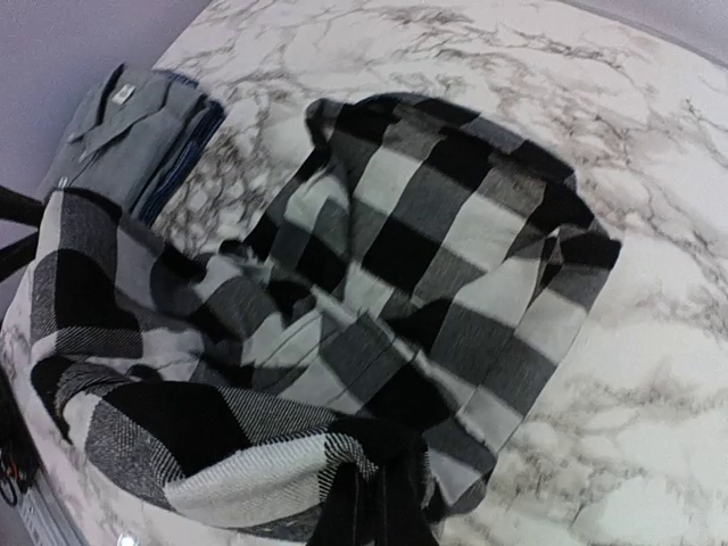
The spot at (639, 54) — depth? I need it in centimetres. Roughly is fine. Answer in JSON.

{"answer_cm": 24}

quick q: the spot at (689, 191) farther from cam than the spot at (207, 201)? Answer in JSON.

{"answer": false}

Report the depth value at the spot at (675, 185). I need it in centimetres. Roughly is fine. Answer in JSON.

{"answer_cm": 20}

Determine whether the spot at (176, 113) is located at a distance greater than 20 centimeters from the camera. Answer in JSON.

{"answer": true}

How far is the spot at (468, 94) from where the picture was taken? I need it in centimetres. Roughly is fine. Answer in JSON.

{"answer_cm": 28}

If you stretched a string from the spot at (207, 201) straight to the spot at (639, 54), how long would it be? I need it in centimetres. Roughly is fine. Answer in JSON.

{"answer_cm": 41}

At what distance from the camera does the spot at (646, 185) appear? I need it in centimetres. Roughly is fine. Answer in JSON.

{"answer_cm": 21}

